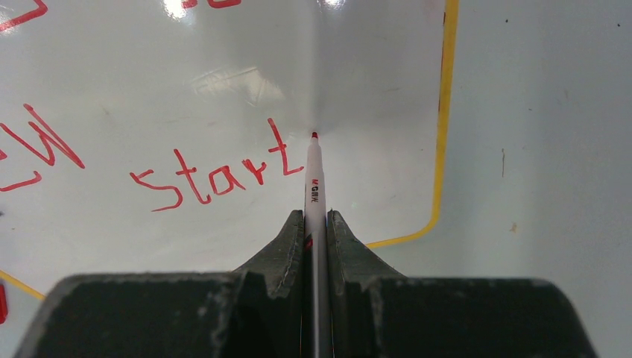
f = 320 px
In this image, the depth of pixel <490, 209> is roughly 282 mm.
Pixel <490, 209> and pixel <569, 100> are 119 mm apart.
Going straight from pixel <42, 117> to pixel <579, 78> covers 397 mm.
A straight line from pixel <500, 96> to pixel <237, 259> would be 272 mm long.
